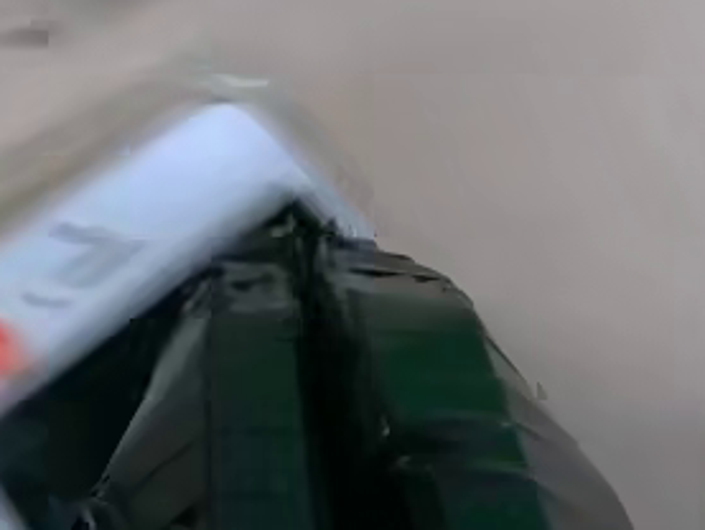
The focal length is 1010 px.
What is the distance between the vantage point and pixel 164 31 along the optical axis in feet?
0.453

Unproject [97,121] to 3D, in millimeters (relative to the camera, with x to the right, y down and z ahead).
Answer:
(-34, -19, 132)

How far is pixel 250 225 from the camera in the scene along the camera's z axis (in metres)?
0.126

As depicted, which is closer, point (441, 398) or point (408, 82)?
point (441, 398)

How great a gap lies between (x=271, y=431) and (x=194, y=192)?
67mm

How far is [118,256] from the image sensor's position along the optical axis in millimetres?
122

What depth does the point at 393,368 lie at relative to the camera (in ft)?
0.229

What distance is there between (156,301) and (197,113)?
0.091 feet

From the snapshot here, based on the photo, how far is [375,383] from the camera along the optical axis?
0.225 feet

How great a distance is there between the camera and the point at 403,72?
0.141 metres

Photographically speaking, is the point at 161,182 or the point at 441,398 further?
the point at 161,182

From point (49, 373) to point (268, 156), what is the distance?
0.039 metres

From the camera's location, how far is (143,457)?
65 mm

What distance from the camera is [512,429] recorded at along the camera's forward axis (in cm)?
6.7

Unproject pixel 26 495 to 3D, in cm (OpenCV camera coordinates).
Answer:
(-3.7, 2.7, 11.3)

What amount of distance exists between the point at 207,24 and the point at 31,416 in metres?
0.060

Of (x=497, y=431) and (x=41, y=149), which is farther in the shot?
(x=41, y=149)

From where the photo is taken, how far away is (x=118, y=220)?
12.4 centimetres

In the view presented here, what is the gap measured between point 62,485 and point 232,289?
0.047 m

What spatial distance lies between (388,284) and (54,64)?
2.93 inches

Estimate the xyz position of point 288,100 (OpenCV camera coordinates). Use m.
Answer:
(-0.009, -0.023, 0.137)
